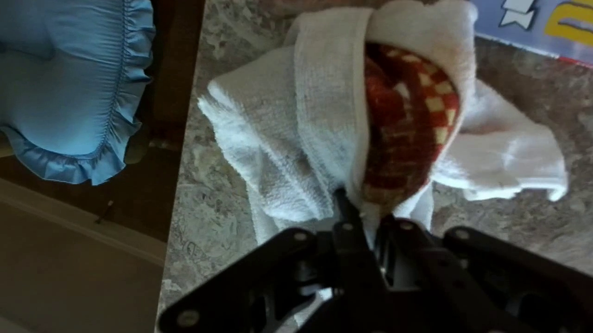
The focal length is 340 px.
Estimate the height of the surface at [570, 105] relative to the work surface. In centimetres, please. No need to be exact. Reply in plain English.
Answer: It's 0 cm up.
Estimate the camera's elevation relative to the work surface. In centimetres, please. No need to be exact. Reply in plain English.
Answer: It's 24 cm up.
